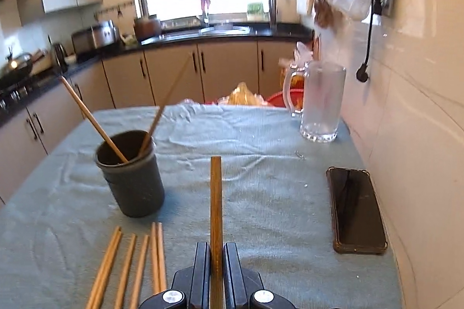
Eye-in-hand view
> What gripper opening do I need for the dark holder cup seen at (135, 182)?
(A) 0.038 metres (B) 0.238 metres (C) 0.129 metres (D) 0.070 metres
D
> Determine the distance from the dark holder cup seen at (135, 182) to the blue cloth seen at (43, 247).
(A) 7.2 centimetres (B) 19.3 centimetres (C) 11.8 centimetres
B
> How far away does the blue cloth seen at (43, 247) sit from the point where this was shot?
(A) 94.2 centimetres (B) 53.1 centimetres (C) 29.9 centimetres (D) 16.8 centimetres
C
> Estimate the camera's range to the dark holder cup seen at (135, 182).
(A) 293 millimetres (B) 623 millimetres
A
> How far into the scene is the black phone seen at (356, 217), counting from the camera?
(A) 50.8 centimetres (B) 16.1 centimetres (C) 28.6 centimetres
C
